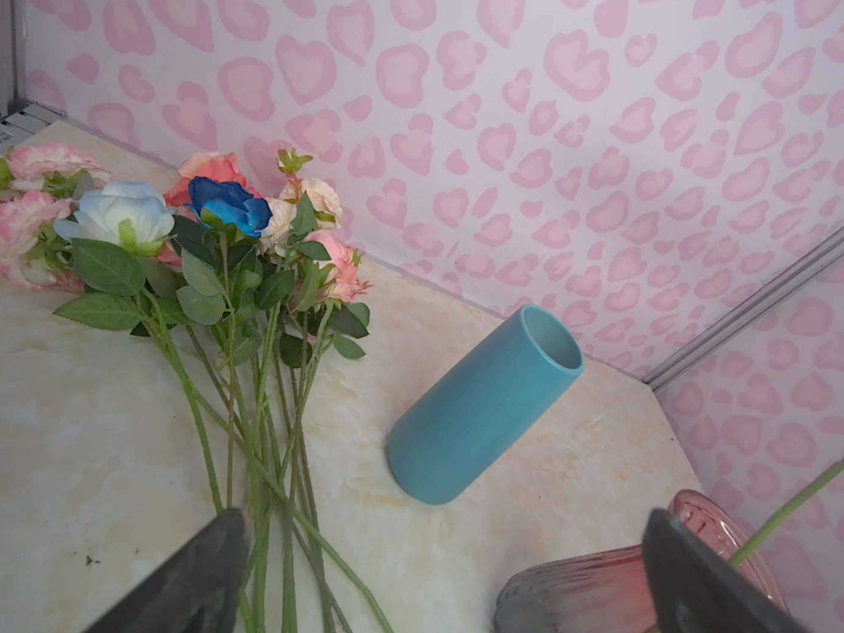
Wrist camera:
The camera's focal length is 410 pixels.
Query: Relative to the bloom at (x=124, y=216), is steering to the left a move away from or toward it?
Result: Toward.
Query: In the camera image, the bloom is present on which side of the blue vase: right or left?
Result: Left.
